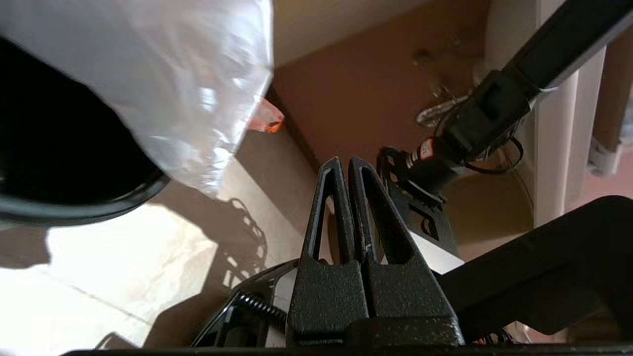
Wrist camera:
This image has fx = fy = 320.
Prompt: Say the depth of the spot at pixel (78, 297).
Response: The camera is 14.7 inches from the spot at pixel (78, 297).

Prompt: Determine the distance from the spot at pixel (146, 254) to the spot at pixel (329, 75).
Response: Looks like 29.9 inches.

Prompt: From the spot at pixel (78, 297), how far is the spot at pixel (381, 127)?
Response: Around 36.5 inches, point to point.

Prompt: Okay, the spot at pixel (518, 207) versus the spot at pixel (146, 254): which one's closer to the camera?
Response: The spot at pixel (146, 254) is the nearer one.

Prompt: Which one is less deep in the scene, the spot at pixel (507, 99) or the spot at pixel (329, 75)?
Response: The nearer one is the spot at pixel (507, 99).

Prompt: In this image, which is closer: the spot at pixel (381, 127) or the spot at pixel (556, 157)?
Response: The spot at pixel (556, 157), it seems.

Prompt: What's the spatial distance between the spot at pixel (556, 157) and the spot at pixel (518, 207)?
Response: Straight line: 13.0 inches.

